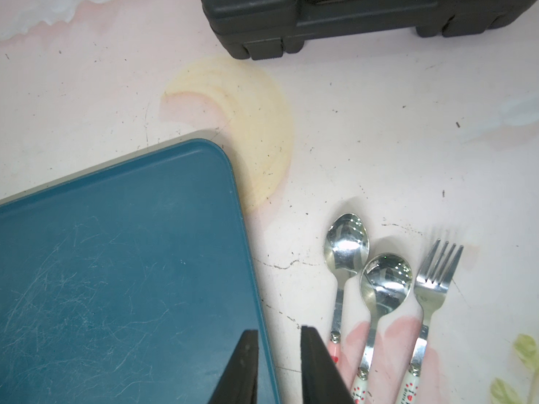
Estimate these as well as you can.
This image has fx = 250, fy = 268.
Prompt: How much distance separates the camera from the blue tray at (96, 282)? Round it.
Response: 10 inches.

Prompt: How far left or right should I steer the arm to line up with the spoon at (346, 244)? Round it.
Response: Right 2 inches.

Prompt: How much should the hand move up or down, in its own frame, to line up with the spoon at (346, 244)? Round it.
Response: Down 1 inch.

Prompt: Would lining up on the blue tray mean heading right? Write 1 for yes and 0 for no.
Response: 0

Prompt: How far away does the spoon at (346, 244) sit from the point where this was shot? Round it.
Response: 7 inches.

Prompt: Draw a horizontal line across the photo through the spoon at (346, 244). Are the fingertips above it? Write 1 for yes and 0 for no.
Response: 0.

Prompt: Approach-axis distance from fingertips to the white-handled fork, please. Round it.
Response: 4 inches.

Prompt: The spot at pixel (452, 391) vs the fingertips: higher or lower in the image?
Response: In the image, the spot at pixel (452, 391) appears lower than the fingertips.

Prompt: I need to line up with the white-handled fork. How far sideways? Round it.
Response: Right 5 inches.

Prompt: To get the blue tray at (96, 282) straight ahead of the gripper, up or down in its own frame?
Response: Down.

